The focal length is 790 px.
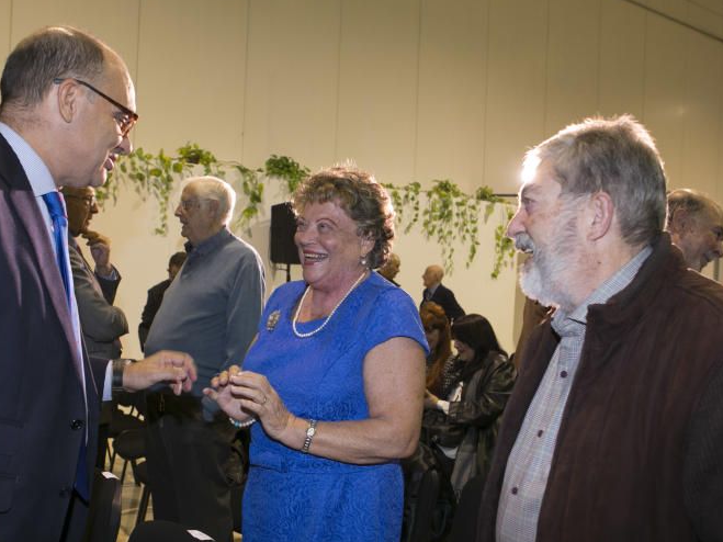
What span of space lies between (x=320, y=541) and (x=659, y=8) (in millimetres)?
12753

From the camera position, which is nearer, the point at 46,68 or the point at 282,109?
the point at 46,68

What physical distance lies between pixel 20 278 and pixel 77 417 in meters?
0.30

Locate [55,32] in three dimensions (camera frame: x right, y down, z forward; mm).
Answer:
(-632, -492, 1616)

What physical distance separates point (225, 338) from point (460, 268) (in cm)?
606

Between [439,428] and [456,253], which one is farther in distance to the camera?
[456,253]

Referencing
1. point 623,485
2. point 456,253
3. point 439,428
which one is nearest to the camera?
point 623,485

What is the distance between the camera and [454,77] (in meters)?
10.2

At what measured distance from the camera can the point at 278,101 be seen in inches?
332

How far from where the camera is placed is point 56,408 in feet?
4.76

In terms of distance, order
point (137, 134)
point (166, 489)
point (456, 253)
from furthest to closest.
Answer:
1. point (456, 253)
2. point (137, 134)
3. point (166, 489)

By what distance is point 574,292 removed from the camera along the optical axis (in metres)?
1.65

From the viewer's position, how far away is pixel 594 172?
1605mm

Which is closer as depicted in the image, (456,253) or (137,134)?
(137,134)

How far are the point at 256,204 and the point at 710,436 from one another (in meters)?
6.74

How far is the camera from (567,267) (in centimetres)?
165

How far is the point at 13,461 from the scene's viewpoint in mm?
1383

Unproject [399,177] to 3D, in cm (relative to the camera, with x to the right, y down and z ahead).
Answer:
(45, -111, 952)

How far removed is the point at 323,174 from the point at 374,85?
23.4ft

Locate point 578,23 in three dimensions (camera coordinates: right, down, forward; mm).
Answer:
(3118, -3561, 11810)

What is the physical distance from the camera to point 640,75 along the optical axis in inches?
504

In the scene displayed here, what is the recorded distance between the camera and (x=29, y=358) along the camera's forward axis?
4.64ft

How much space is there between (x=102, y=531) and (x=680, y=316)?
6.05ft
